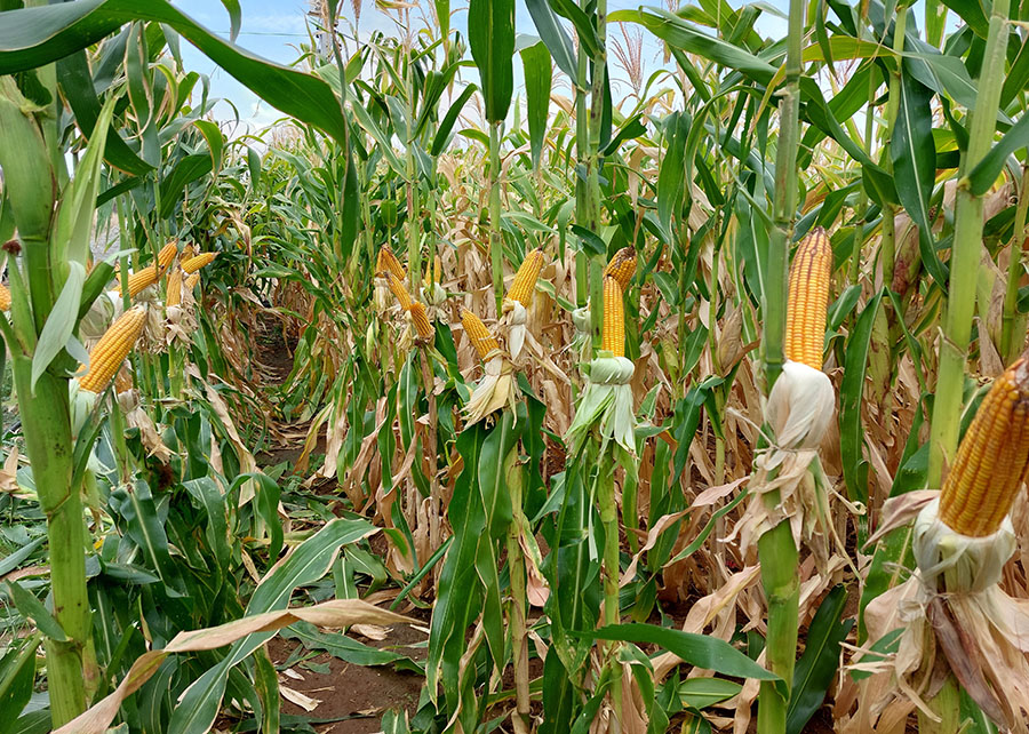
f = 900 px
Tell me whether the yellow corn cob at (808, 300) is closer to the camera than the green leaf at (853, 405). Yep.
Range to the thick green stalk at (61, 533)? 94.5 centimetres.
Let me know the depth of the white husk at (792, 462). 90.8 centimetres.
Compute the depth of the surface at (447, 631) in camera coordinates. 140.9 centimetres.
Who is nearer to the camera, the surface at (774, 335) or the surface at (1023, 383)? The surface at (1023, 383).
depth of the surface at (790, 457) 90.9 centimetres.
